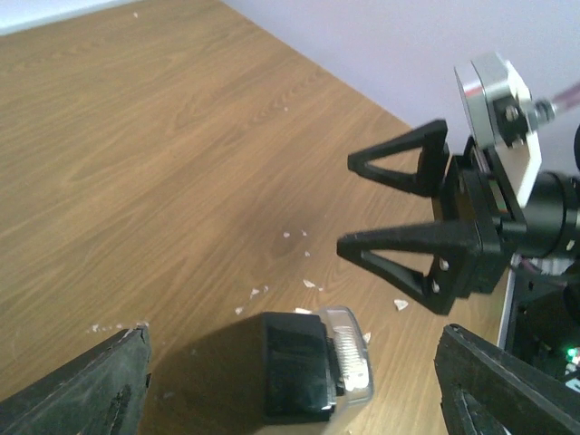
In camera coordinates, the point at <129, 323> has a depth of 30 centimetres.
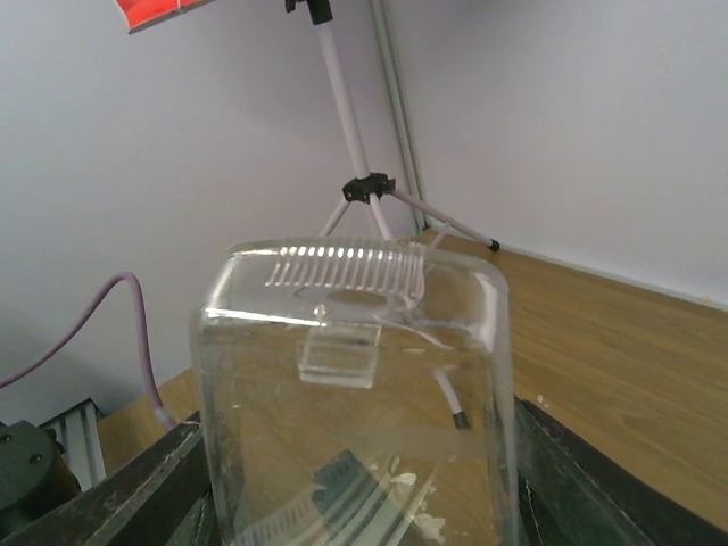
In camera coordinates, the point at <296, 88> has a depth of 75 centimetres.
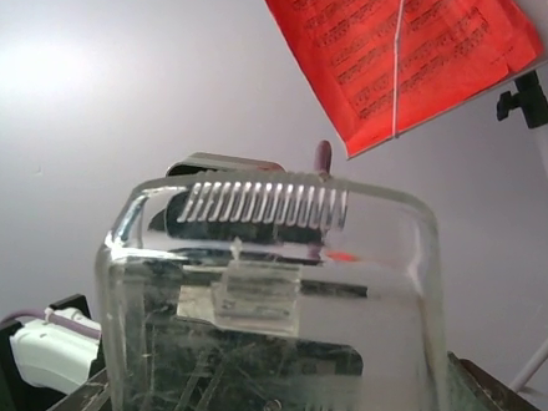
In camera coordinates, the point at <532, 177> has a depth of 74 centimetres.
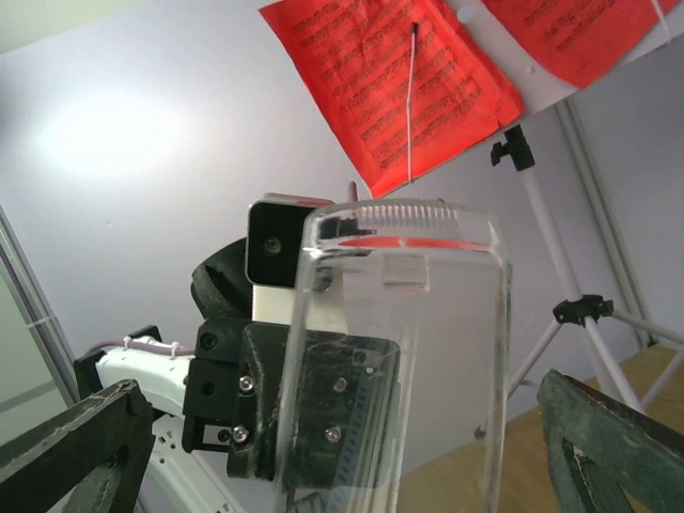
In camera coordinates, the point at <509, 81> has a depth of 47 centimetres.
